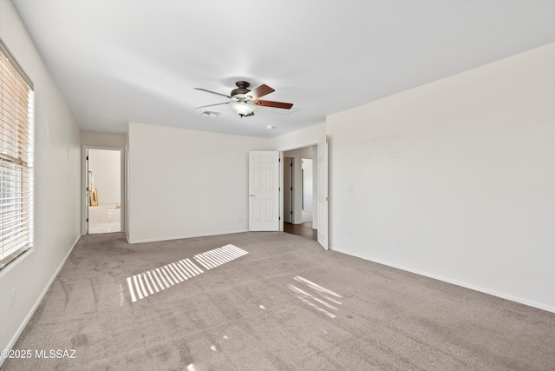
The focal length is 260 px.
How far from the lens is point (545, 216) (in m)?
2.57

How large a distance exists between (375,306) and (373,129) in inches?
108

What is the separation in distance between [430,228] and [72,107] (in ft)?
19.9

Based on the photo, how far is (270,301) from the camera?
108 inches

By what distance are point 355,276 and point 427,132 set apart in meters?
2.20

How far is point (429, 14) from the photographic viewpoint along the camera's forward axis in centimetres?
208

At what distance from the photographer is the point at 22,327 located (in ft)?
7.04

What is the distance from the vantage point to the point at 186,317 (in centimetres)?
239

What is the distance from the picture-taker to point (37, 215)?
261 cm

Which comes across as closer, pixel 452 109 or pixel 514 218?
pixel 514 218

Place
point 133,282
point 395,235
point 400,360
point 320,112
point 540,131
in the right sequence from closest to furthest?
point 400,360 → point 540,131 → point 133,282 → point 395,235 → point 320,112

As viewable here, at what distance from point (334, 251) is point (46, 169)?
4410 mm

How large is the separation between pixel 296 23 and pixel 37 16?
2.13 metres

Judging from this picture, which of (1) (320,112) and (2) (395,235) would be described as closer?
(2) (395,235)

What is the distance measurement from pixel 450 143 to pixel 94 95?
505cm

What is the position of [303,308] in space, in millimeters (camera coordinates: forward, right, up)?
(2578, 258, -1234)

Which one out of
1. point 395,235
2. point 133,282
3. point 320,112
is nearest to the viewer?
point 133,282

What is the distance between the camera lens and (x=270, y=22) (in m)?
2.16

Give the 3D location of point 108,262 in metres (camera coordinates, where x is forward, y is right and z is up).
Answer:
(4.07, -2.68, -1.23)

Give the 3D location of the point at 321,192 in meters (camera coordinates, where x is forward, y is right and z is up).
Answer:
(5.18, 0.89, -0.14)

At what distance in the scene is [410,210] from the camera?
12.1 ft

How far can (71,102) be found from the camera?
4.24 metres

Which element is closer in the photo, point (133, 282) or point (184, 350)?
point (184, 350)
